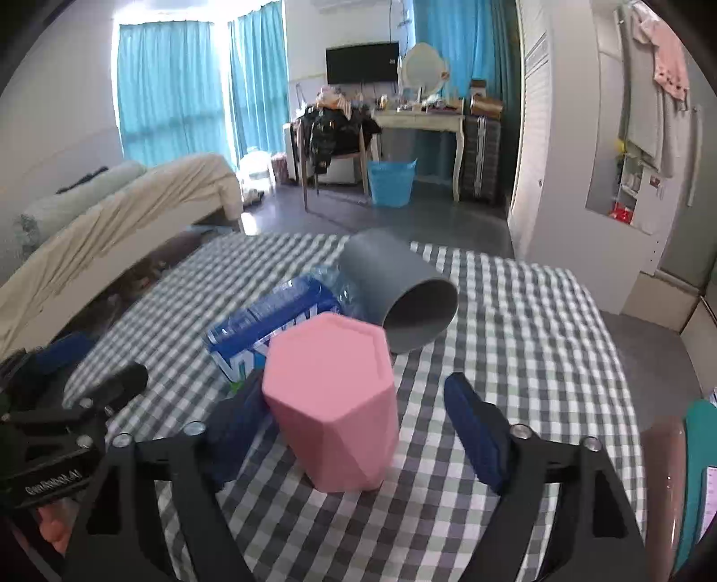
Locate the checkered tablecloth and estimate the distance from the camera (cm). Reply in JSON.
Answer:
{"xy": [515, 323], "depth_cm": 23.3}

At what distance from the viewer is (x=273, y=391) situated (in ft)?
0.289

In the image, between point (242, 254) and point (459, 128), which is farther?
point (459, 128)

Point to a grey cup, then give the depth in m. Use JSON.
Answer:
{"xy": [403, 291], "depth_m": 0.176}

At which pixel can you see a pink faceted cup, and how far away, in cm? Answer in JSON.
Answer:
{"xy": [334, 403], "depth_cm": 8.4}

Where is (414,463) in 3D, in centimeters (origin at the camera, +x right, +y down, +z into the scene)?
(3.5, 9.9, 14.6)

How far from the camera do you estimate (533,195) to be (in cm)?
96.6

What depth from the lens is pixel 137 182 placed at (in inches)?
39.62

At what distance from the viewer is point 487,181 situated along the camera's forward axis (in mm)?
1837

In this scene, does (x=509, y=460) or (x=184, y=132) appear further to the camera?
(x=184, y=132)

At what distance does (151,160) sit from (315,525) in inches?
133.12

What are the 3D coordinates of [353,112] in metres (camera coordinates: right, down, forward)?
(-0.019, -1.161, 1.412)

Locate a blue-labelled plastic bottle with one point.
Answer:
(273, 326)

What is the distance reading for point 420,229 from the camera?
1.611 meters

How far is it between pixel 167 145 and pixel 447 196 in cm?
301.0

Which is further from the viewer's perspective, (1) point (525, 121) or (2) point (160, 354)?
(1) point (525, 121)

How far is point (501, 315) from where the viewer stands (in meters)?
0.243

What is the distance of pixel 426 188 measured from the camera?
7.354 ft

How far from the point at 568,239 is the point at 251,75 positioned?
3.705 metres

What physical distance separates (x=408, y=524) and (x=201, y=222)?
6.577 feet

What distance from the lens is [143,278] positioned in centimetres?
122.3
